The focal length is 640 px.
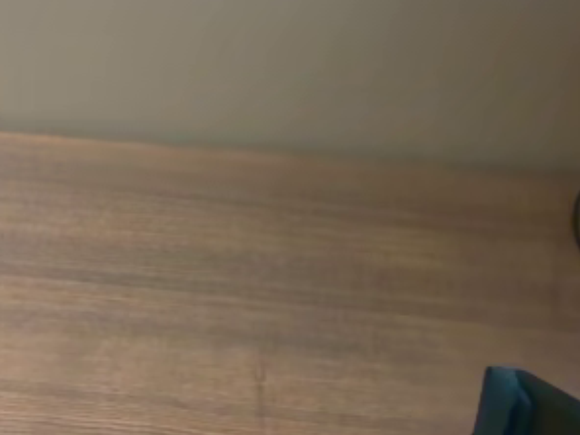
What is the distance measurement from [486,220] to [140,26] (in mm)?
358

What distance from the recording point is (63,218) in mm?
475

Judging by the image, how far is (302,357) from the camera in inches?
15.45

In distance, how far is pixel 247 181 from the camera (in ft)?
1.897

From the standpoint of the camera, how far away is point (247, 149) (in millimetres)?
639

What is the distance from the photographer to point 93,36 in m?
0.574

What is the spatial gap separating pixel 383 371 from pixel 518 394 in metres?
0.308

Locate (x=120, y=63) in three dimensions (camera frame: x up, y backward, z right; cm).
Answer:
(14.9, -59.2, -16.4)

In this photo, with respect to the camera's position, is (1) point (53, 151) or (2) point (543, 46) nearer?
(1) point (53, 151)

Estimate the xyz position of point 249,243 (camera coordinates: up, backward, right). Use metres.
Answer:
(-0.020, -0.490, -0.032)

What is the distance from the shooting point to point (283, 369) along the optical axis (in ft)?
1.249

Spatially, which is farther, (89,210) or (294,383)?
(89,210)

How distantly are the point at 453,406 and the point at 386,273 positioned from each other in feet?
0.412

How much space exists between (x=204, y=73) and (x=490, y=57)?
0.917ft

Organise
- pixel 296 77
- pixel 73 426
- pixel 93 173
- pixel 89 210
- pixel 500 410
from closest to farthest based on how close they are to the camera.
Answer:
1. pixel 500 410
2. pixel 73 426
3. pixel 89 210
4. pixel 93 173
5. pixel 296 77

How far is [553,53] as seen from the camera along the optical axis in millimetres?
655

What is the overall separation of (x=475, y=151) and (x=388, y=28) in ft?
0.553

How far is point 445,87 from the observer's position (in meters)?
0.656

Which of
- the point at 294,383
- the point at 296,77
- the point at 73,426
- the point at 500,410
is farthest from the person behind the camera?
the point at 296,77

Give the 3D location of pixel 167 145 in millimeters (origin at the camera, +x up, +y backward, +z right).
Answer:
(71, -618, -122)

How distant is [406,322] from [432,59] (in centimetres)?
30.5

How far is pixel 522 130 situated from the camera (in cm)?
69.3

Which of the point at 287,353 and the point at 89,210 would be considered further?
the point at 89,210
